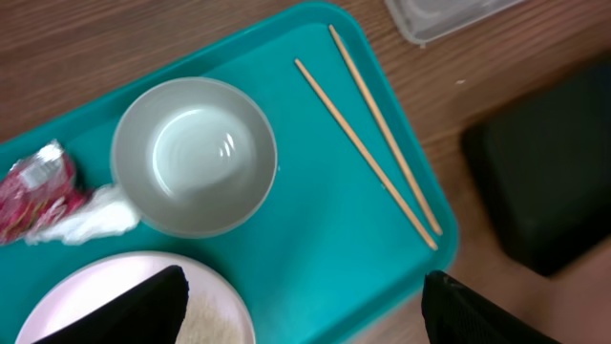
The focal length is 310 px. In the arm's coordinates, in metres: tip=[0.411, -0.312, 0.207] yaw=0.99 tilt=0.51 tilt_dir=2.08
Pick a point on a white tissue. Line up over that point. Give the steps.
White tissue: pixel (107, 216)
Spot straight below the gripper: (255, 214)
Error right in the image ≈ -0.111 m
Error up in the image ≈ -0.002 m
Image right, in the arm's axes = (cos(yaw), sin(yaw)) = (cos(0.99), sin(0.99)) = (0.549, 0.836)
Image up, in the arm's axes = (-sin(yaw), cos(yaw)) = (-0.836, 0.549)
Move = error right × image right + error up × image up = -0.111 × (0.549, 0.836) + (-0.002) × (-0.836, 0.549) = (-0.059, -0.094) m
Goal = tip + move = (0.411, -0.312) + (-0.059, -0.094) = (0.352, -0.406) m
Distance to move = √((-0.059)² + (-0.094)²) = 0.111 m
Lined up before moving (within 0.02 m)? 0.111 ≥ 0.02, so no
